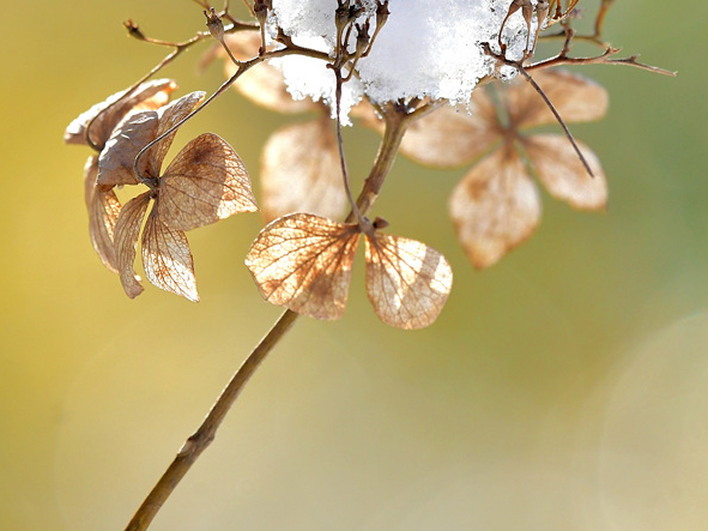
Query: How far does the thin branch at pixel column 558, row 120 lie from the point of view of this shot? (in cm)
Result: 12.3
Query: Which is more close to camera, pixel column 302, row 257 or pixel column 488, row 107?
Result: pixel column 302, row 257
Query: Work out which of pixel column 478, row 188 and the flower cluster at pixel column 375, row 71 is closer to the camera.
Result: flower cluster at pixel column 375, row 71
